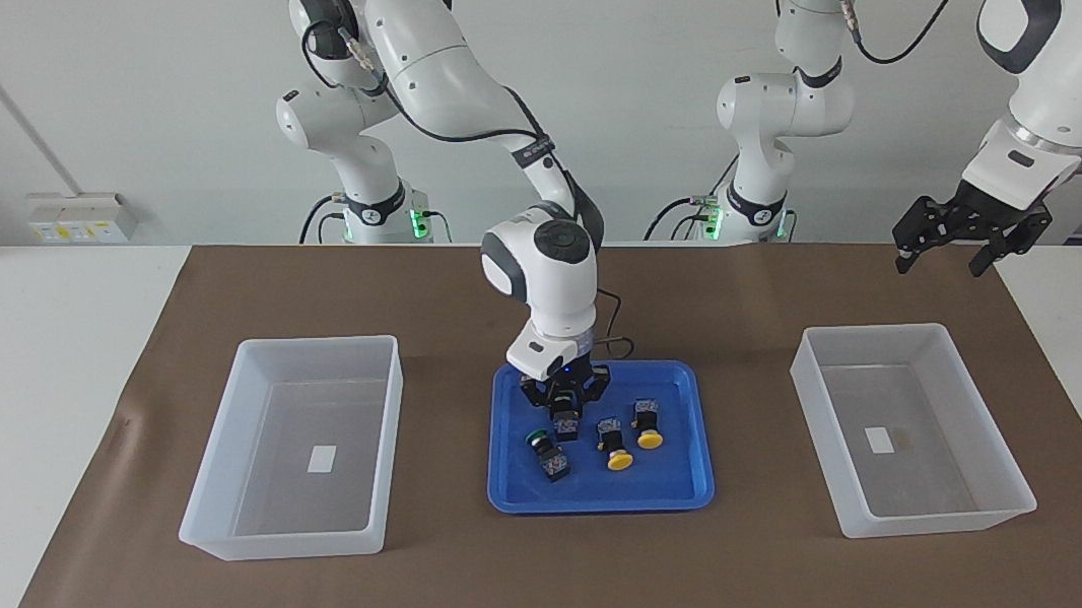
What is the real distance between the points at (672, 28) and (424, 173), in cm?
79.6
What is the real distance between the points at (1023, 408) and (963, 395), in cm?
17.1
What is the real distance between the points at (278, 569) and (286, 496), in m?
0.109
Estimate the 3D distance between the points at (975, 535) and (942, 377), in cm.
25.6
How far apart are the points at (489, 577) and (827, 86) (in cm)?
98.2
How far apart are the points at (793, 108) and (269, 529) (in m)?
1.106
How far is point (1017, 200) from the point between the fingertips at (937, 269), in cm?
20.4
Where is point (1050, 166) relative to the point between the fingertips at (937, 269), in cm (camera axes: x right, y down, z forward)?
-1.7, -6.1, -20.1
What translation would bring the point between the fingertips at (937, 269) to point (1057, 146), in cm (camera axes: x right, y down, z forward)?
-1.1, -7.8, -20.2
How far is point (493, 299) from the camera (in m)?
1.163
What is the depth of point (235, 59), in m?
1.546
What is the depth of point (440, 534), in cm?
89.5
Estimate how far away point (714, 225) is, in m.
1.413
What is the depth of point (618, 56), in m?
1.582
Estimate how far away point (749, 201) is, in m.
1.298
